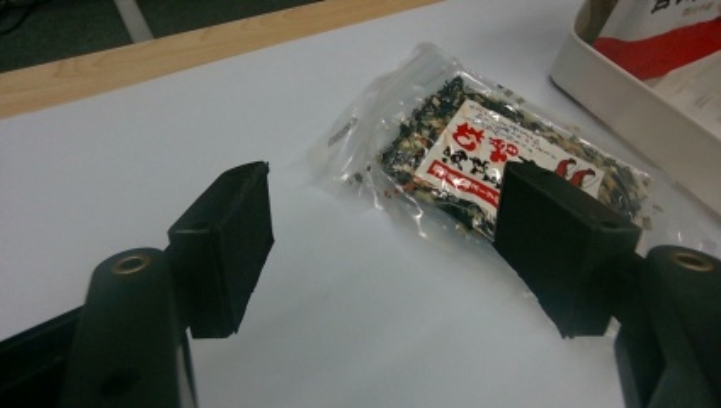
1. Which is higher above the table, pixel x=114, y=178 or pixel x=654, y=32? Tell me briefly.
Pixel x=654, y=32 is higher.
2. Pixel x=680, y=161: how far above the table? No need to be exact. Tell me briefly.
It's 24 millimetres up.
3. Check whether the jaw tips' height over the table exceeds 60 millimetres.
Yes.
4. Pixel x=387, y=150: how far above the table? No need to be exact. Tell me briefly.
It's 15 millimetres up.
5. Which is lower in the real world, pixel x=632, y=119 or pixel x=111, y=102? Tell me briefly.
Pixel x=111, y=102 is lower.
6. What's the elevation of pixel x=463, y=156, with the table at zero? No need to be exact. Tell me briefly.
Its height is 17 millimetres.
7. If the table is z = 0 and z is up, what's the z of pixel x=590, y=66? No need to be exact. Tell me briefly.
It's 40 millimetres up.
